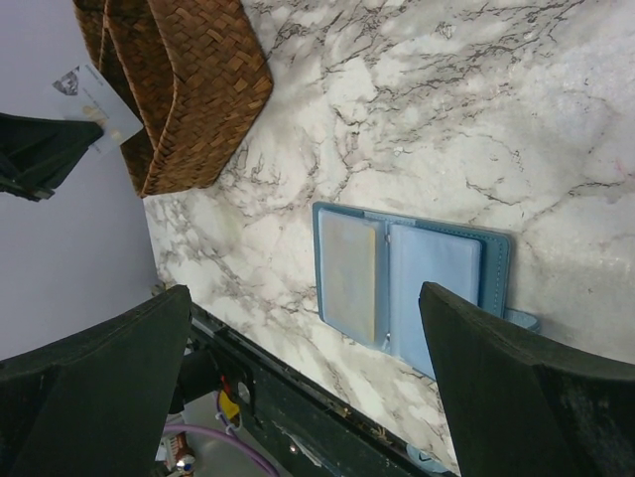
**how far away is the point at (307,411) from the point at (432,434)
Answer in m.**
0.169 m

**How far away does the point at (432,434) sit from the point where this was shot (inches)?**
10.7 in

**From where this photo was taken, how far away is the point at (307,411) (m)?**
0.406 m

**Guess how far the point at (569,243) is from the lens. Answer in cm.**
17.6 cm

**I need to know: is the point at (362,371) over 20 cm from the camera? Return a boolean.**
true

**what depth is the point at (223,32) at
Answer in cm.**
30.2 cm

